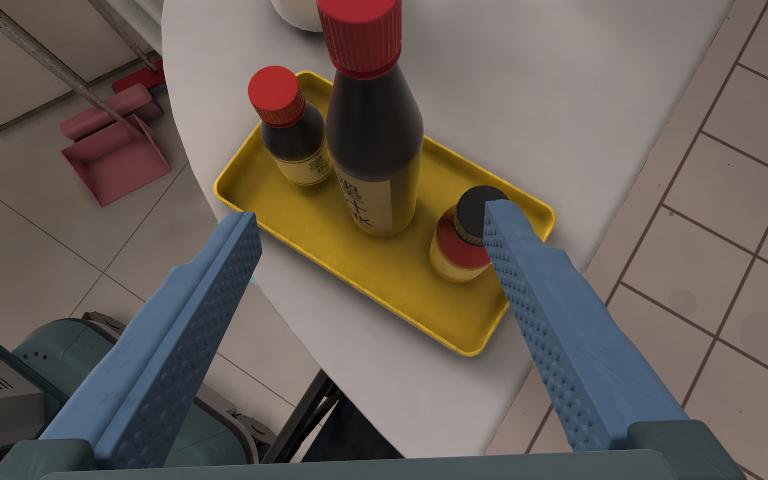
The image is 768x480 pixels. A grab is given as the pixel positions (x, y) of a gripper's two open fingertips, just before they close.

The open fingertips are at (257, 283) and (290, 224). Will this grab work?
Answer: No

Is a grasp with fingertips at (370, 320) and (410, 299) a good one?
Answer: Yes

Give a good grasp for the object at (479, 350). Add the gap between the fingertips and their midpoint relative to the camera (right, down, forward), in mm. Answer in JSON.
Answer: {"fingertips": [[363, 314], [376, 276]], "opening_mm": 31, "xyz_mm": [-11, 42, 357]}

